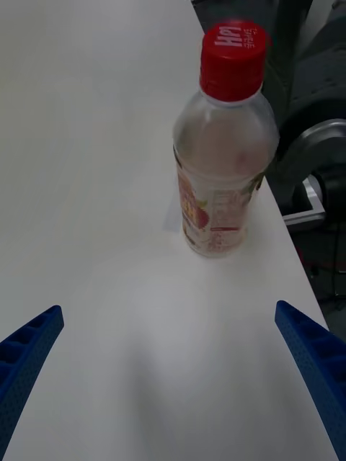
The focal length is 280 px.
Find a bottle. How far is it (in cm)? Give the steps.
Position in the image: (226, 141)
Edges: (173, 144), (277, 132)
Apparent size = √((277 - 173)² + (144 - 132)²) = 105 px
Actual size ≈ 6.5 cm
Distance from the camera = focal length × actual size / apparent size = 280 × 6.5 / 105 = 17.3 cm
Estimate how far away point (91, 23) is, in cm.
50.6
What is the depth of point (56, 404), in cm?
26.1
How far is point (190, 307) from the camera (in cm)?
28.4
